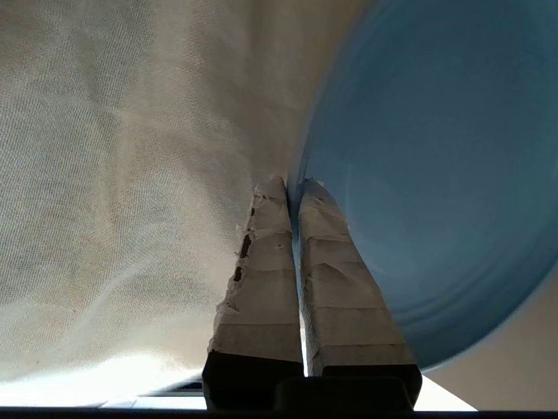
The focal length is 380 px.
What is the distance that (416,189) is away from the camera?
0.624ft

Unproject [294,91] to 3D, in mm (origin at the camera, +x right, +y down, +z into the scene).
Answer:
(6, -50, 159)

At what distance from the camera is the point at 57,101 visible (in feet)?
0.39

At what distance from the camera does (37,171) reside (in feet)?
0.41

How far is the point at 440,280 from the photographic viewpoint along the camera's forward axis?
216 mm

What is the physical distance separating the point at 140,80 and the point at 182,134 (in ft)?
0.07

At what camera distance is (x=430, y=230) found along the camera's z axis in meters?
0.20

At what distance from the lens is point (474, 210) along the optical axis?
0.689 ft

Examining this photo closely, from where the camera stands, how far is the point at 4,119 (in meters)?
0.11

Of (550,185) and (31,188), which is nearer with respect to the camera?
(31,188)

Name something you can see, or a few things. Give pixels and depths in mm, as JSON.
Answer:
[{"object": "cloth", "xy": [61, 174], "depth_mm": 129}, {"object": "plate", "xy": [469, 163], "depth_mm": 196}]

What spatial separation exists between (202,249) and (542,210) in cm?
19.4

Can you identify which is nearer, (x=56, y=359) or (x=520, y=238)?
(x=56, y=359)

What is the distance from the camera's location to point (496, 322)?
0.22m

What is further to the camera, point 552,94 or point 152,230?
point 552,94

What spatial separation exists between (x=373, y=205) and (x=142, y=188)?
4.19 inches

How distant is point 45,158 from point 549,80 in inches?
8.91

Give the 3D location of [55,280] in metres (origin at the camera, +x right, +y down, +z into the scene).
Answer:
(-0.088, 0.028, 0.144)
